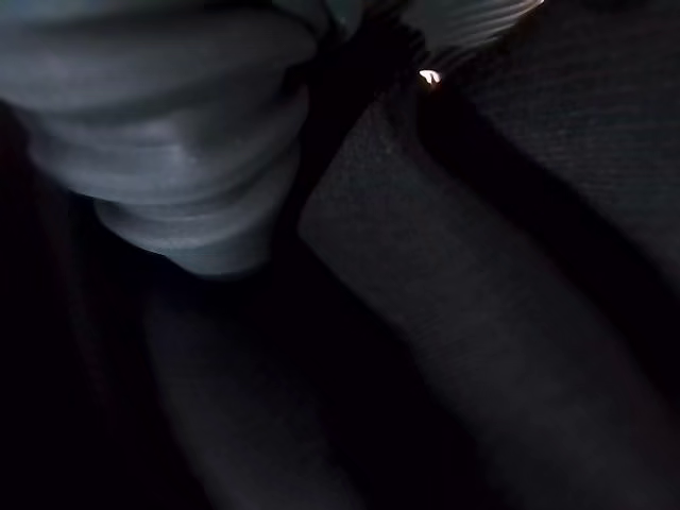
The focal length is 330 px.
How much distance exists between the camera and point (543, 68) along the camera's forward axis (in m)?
0.07

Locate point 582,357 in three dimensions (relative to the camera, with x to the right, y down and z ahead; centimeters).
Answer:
(5.8, 2.0, 7.6)

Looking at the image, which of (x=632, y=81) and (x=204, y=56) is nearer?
(x=204, y=56)

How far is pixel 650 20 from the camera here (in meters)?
0.06

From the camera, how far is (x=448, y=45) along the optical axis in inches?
2.84

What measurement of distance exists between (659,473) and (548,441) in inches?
0.84

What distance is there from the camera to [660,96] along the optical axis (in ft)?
0.21

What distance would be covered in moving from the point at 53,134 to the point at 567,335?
106 mm

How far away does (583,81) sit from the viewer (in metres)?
0.07

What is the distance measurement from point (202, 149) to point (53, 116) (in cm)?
2.0

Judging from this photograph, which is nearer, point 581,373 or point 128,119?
point 128,119

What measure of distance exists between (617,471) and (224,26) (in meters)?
0.11

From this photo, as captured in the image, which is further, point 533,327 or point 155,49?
point 533,327

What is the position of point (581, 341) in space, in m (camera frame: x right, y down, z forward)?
(0.059, 0.016, 0.077)

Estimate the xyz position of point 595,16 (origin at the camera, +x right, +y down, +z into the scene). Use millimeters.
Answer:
(50, -47, 61)

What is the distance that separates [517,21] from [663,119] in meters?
0.03

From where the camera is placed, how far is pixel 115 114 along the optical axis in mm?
44

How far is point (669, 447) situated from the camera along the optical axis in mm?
71

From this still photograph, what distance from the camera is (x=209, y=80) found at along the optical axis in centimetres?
4.4

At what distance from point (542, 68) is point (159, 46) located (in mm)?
73

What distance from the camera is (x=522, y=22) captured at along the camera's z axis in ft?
0.22
